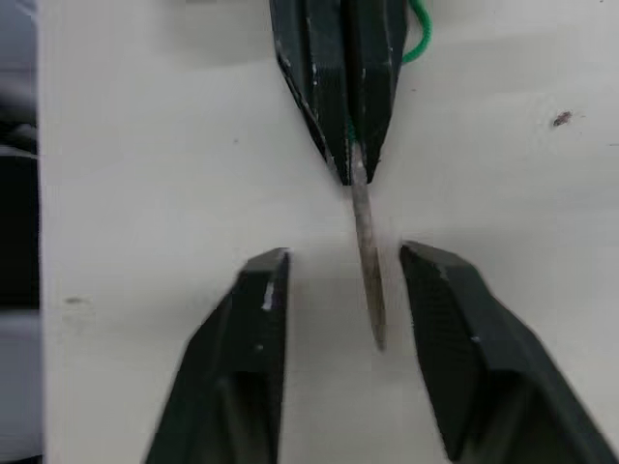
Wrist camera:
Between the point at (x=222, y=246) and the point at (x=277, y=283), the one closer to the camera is the point at (x=277, y=283).
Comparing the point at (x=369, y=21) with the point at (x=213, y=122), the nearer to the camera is the point at (x=369, y=21).
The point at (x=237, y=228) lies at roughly one hundred nine millimetres from the camera.
